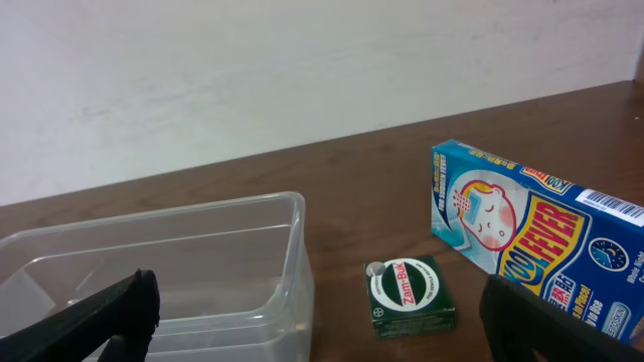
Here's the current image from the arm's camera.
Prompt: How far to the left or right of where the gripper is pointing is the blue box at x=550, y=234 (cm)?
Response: 16.0 cm right to line up with the blue box at x=550, y=234.

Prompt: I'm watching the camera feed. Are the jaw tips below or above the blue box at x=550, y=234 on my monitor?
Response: In the photo, the jaw tips are below the blue box at x=550, y=234.

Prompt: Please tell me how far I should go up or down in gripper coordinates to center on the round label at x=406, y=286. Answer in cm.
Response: The TCP, moving up or down in the end effector's frame to center on the round label at x=406, y=286, needs to go 12.1 cm down.

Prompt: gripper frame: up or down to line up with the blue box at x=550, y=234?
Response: In the gripper's frame, the vertical direction toward the blue box at x=550, y=234 is down.

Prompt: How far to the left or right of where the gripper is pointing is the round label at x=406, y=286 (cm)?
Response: 7.1 cm right to line up with the round label at x=406, y=286.

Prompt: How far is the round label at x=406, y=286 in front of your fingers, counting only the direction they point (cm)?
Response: 13.7 cm from the fingertips.

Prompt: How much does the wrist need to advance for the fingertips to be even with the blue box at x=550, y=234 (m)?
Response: Looks like 0.118 m.

